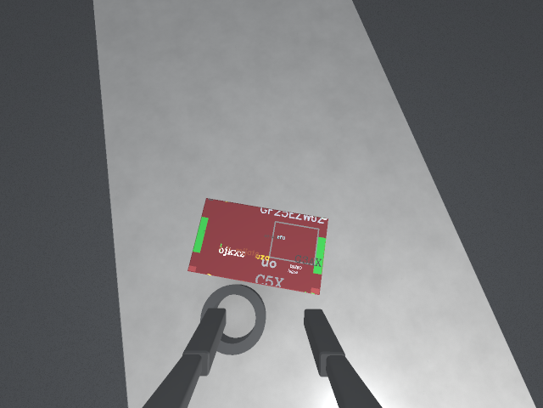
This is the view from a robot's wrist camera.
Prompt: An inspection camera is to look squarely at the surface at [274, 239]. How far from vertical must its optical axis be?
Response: 0°

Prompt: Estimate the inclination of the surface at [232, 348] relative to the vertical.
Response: 90°

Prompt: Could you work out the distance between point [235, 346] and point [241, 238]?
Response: 0.25 m

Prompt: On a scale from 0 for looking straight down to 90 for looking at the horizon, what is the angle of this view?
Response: 16°

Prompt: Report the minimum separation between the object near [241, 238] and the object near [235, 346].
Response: 0.01 m

